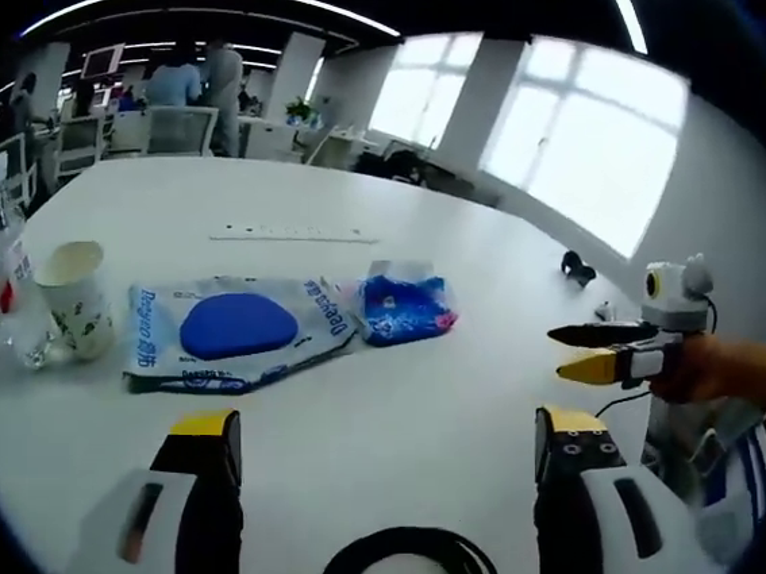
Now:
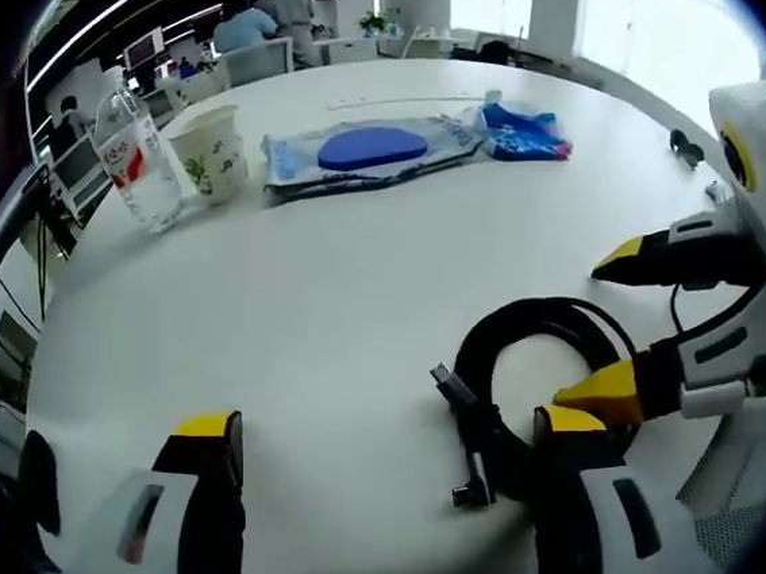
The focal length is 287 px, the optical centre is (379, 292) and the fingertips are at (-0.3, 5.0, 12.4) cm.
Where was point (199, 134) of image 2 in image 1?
[61, 290]
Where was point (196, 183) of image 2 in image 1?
[63, 332]
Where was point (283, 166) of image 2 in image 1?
[145, 340]
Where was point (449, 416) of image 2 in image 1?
out of view
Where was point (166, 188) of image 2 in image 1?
[38, 324]
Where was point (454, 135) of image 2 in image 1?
[328, 319]
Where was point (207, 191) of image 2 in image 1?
[72, 345]
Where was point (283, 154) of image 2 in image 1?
[148, 318]
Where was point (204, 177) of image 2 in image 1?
[68, 332]
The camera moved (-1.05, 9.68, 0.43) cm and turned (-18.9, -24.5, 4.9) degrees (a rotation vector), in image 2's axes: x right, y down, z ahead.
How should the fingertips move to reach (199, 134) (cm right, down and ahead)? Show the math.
In image 1: (61, 290)
Lens distortion: too large to triangulate
Depth by eye ~ 17.1 cm
Right of the camera ~ -14.5 cm
Down from the camera ~ -12.8 cm
From the fingertips = (right, down, depth) - fingertips = (-14.5, -12.8, 17.1) - (-0.3, 5.0, 12.4) = (-14.2, -17.8, 4.7) cm
Between the fingers? no
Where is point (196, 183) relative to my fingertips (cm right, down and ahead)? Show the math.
In image 1: (63, 332)
Lens distortion: too large to triangulate
Depth by eye ~ 21.1 cm
Right of the camera ~ -16.8 cm
Down from the camera ~ -10.1 cm
From the fingertips = (right, down, depth) - fingertips = (-16.8, -10.1, 21.1) - (-0.3, 5.0, 12.4) = (-16.5, -15.1, 8.7) cm
Between the fingers? no
